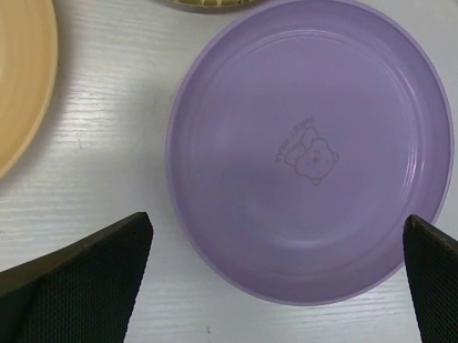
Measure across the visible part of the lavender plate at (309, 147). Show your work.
Actual size ≈ 19.6 cm
Edge pixels: (218, 272), (398, 25)
Apparent size = sqrt((398 - 218)^2 + (272 - 25)^2) = 306 px
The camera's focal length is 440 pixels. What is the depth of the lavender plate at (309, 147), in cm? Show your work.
Distance from the camera = focal length * actual size / apparent size = 440 * 19.6 / 306 = 28.2 cm
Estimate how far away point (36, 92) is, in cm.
22.6
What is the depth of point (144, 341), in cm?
28.0
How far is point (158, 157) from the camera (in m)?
0.27
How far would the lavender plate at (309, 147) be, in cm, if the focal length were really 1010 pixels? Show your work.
Distance from the camera = focal length * actual size / apparent size = 1010 * 19.6 / 306 = 64.7 cm
